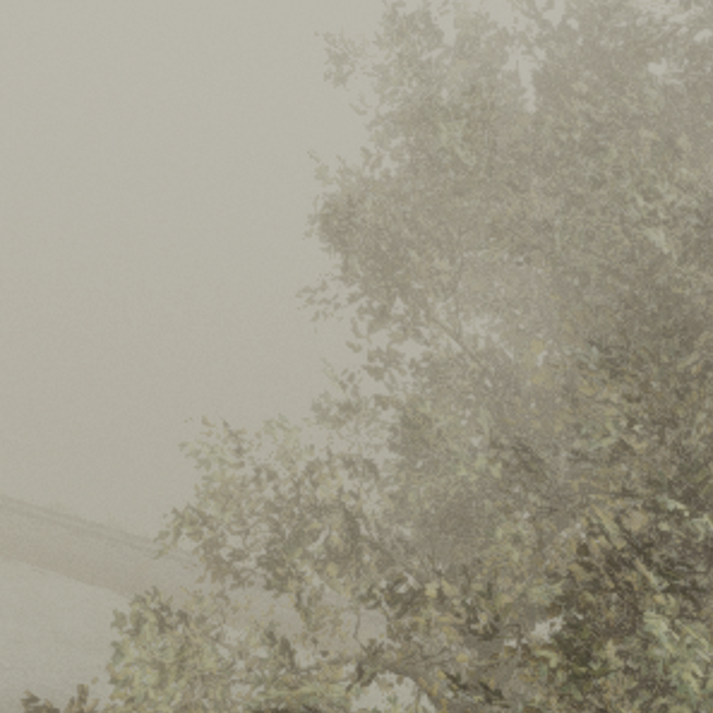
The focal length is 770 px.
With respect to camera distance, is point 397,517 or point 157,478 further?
point 157,478

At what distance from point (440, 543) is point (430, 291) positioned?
5554 mm

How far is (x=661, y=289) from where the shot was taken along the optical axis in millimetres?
9627

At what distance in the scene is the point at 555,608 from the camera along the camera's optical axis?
8049mm

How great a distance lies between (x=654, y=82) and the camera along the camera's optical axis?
9.24 metres

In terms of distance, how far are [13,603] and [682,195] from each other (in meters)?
23.4

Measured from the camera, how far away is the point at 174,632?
11775mm

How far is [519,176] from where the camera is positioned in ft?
34.4

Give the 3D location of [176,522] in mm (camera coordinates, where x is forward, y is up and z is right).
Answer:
(12157, -2226, -2481)

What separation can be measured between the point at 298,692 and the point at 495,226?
19.9 ft

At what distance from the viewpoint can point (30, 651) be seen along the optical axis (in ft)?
72.5

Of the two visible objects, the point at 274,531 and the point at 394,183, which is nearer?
the point at 394,183

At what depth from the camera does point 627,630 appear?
26.7ft

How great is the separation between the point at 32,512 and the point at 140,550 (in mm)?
4313

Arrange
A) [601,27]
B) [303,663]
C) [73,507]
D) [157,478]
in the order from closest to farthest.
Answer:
[601,27] < [303,663] < [73,507] < [157,478]

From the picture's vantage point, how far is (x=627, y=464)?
827cm

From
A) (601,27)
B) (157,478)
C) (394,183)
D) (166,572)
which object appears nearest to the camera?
(601,27)

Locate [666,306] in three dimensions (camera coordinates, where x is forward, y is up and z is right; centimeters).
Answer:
(851, 61, 360)

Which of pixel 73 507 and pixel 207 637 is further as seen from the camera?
pixel 73 507
